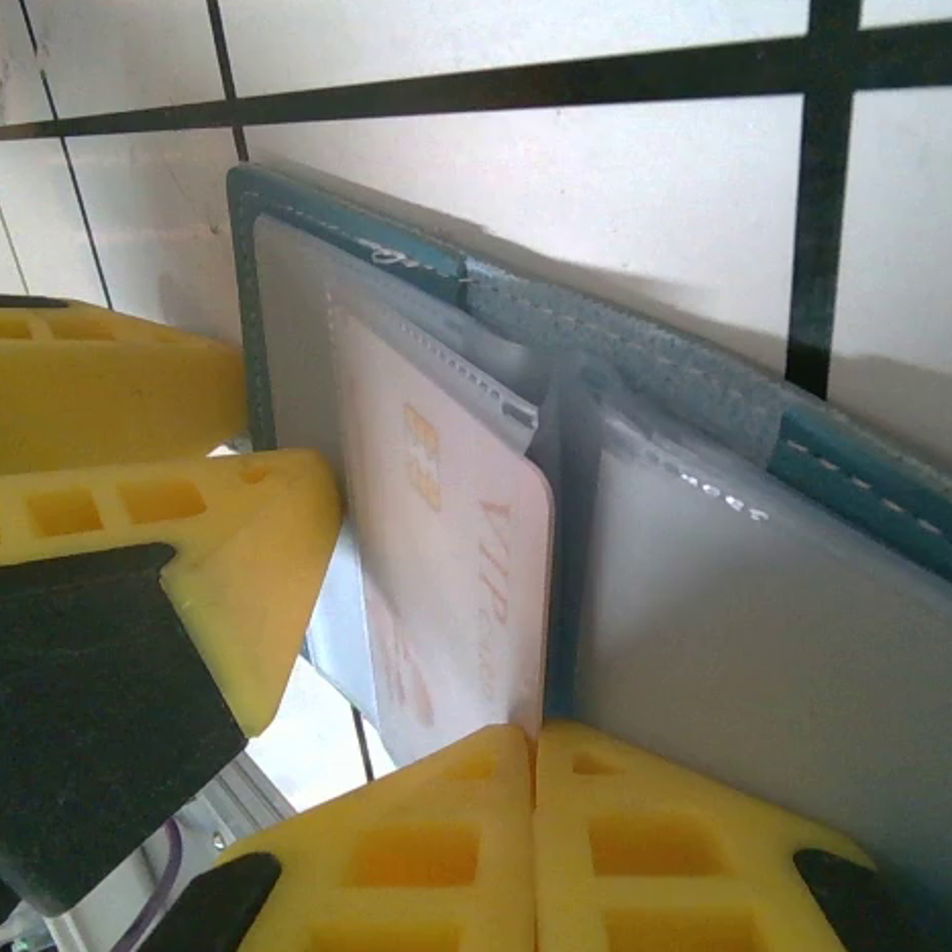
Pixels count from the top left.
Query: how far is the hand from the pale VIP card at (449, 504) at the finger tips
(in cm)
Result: 3.2 centimeters
